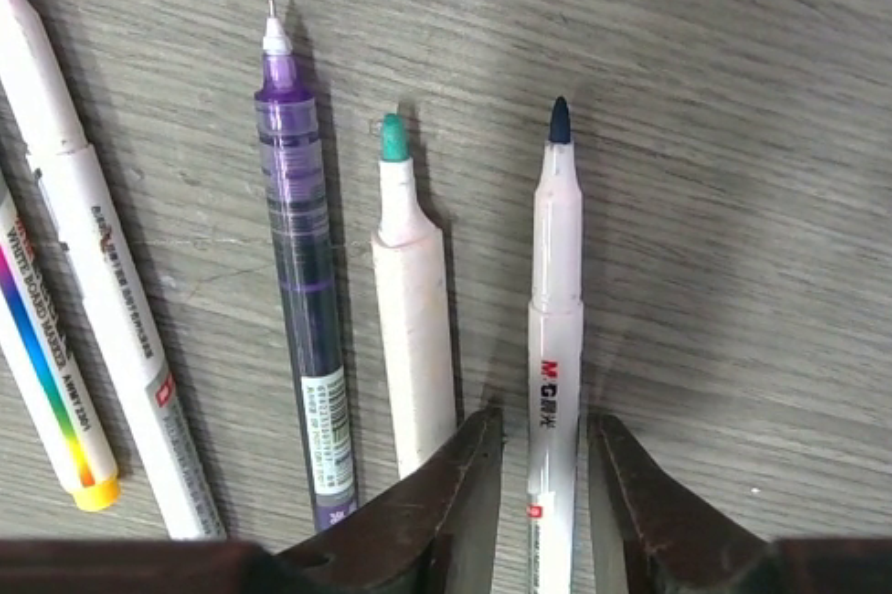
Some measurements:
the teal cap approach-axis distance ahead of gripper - 16mm
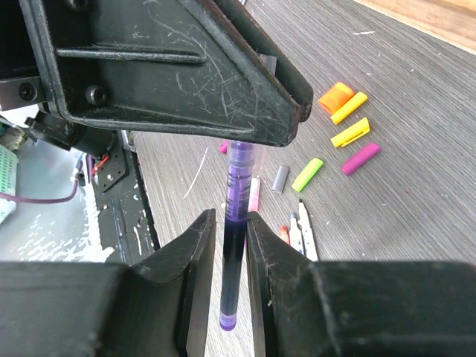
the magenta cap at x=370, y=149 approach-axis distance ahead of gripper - 128mm
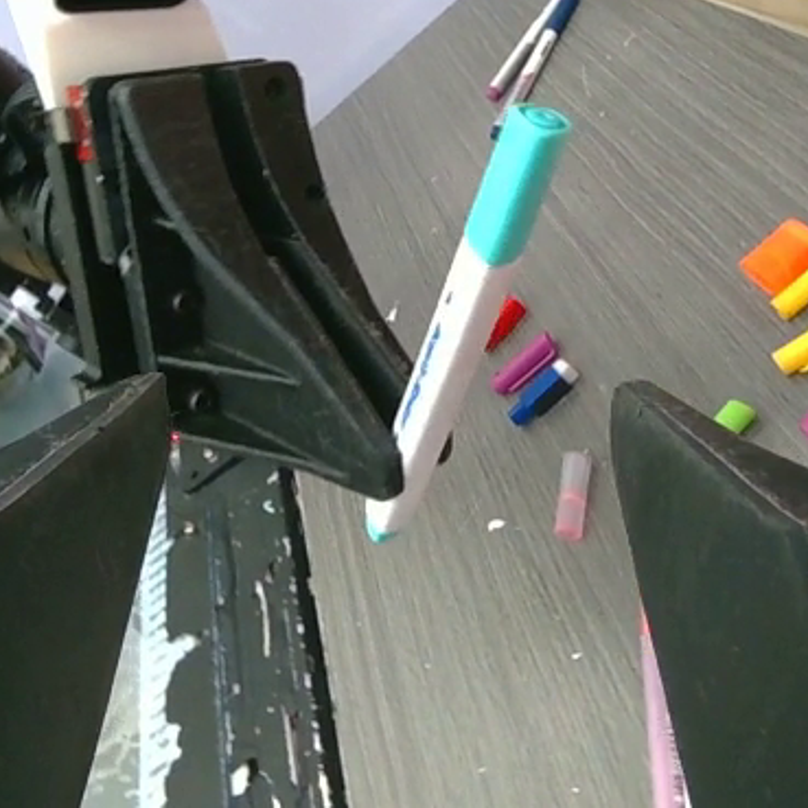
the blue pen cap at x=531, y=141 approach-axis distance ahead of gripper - 36mm
